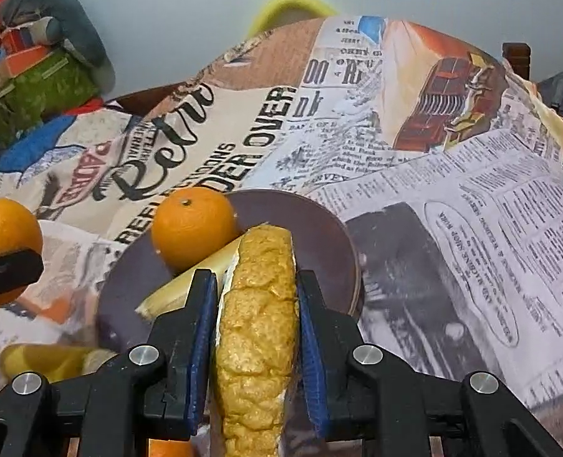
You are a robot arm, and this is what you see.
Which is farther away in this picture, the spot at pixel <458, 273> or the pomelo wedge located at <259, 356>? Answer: The spot at pixel <458, 273>
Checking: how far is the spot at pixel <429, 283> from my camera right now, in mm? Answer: Around 244 mm
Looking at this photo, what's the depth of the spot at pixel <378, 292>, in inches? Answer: Around 9.8 in
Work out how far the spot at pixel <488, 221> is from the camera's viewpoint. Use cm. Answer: Around 26.9 cm
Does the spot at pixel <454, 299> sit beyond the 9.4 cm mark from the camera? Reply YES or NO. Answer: YES
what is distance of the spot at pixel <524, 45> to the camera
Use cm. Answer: Around 69.3 cm
